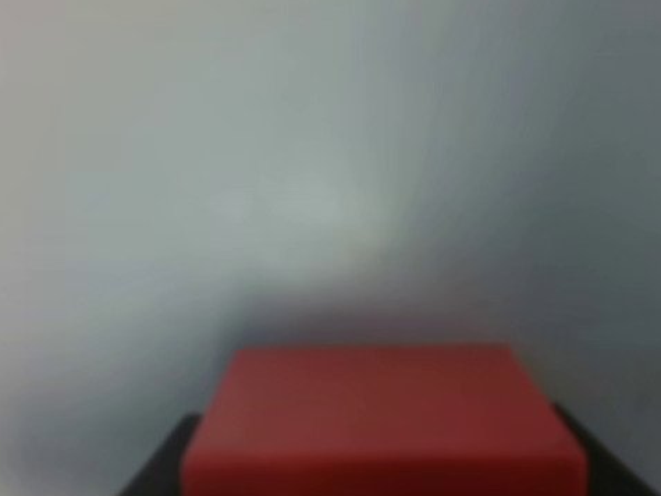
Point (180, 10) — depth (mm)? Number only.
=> 137
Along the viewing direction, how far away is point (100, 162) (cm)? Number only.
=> 14.2
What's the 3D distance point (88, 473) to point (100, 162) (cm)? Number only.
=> 5.3
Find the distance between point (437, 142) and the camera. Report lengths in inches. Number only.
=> 5.3
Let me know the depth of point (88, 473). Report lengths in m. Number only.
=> 0.111
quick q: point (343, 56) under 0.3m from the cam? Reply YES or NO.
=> YES
